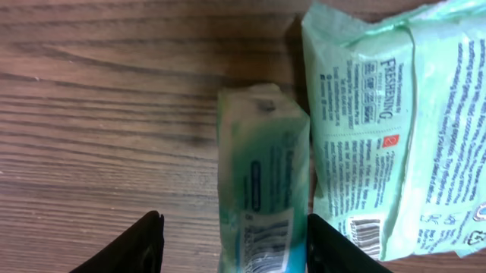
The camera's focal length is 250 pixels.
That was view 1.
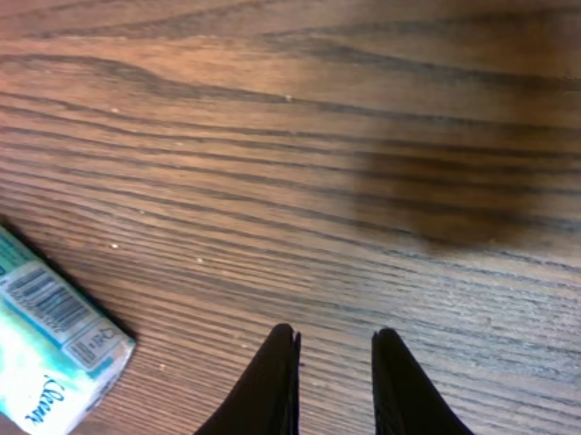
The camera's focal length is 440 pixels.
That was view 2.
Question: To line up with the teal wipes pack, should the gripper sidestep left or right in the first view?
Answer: right

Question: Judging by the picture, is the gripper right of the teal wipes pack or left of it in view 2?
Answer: right

